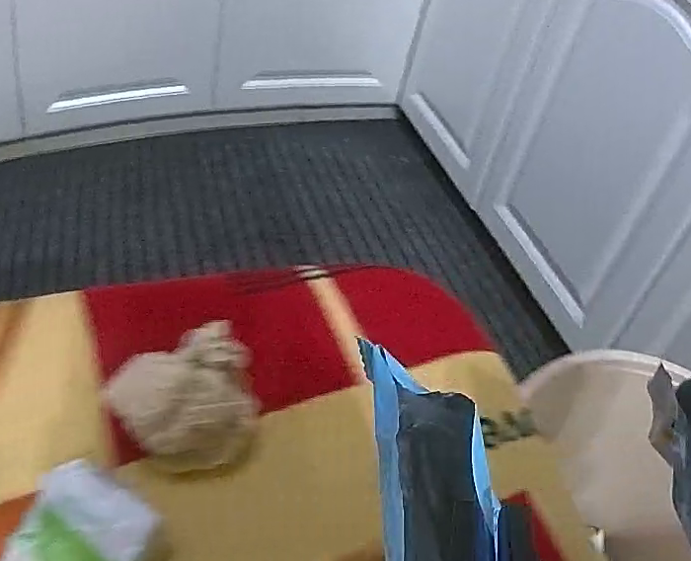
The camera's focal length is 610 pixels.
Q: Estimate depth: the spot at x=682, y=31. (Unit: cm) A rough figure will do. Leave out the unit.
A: 68
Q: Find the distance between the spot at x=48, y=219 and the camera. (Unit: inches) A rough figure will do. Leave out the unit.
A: 46
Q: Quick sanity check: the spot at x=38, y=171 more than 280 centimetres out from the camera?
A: no
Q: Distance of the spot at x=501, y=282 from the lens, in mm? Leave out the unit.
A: 1164
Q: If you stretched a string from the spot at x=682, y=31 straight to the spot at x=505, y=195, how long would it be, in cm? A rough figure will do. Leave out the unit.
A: 51
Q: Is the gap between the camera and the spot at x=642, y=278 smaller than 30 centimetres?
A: no
